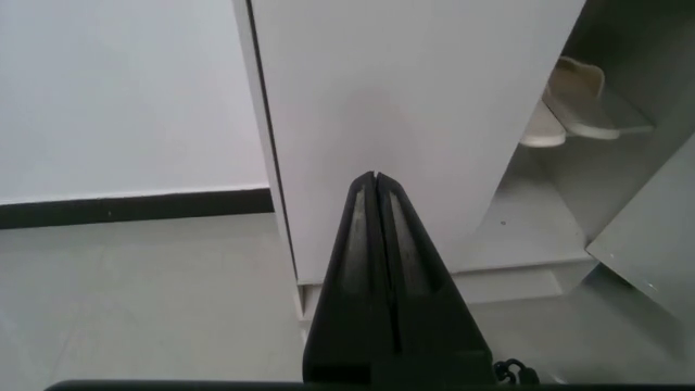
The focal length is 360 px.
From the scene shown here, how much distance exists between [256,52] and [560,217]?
1.896 ft

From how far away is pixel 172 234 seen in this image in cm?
73.0

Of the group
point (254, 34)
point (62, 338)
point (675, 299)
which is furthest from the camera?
point (62, 338)

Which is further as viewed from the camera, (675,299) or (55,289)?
(55,289)

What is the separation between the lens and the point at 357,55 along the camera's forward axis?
0.857ft

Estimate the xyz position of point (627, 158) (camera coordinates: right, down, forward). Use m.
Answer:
(0.393, -0.057, 0.496)

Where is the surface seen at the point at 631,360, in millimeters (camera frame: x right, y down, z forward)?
(486, 275, 603)

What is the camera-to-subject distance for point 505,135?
33.4 cm

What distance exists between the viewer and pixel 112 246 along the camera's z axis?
0.71 m

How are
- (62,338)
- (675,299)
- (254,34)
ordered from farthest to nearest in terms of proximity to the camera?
(62,338)
(675,299)
(254,34)

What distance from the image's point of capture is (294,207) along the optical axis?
37.6cm

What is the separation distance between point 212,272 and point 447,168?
20.05 inches

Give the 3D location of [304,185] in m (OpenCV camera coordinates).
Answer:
(-0.041, -0.014, 0.353)

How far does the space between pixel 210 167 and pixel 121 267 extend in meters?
0.26

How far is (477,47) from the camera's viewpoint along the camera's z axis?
26.6 centimetres

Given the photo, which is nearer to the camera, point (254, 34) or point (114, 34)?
point (254, 34)

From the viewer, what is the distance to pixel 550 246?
574mm

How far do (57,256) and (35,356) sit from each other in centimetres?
19.2

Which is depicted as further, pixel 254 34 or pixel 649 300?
pixel 649 300

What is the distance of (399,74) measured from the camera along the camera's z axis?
0.28 m

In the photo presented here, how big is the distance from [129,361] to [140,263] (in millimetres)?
184

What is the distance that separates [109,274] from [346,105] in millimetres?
626

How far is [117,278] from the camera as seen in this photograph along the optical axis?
665 mm
